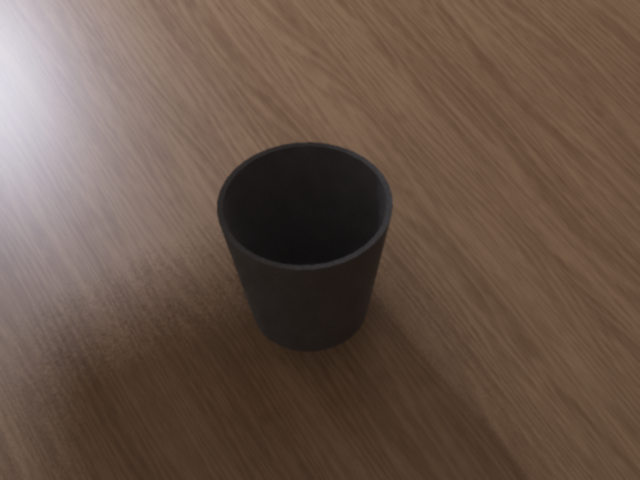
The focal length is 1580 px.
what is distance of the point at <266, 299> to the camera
Estimated at 32 inches.
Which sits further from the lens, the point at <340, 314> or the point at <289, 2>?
The point at <289, 2>, I'd say.
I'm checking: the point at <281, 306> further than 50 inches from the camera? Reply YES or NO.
NO.
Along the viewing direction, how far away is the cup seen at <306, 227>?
It's roughly 35 inches from the lens.
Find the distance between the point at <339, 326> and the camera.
33 inches.
